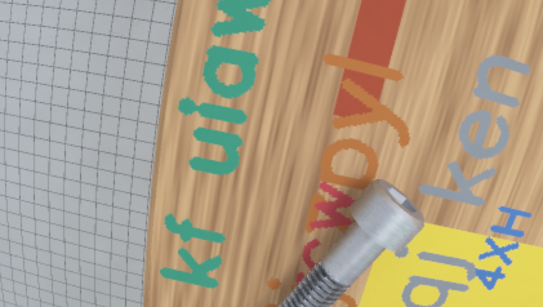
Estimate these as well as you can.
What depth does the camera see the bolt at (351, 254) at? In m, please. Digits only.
0.107
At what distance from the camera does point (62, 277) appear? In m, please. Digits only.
0.902
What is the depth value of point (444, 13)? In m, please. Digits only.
0.100
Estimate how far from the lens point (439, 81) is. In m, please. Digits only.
0.105
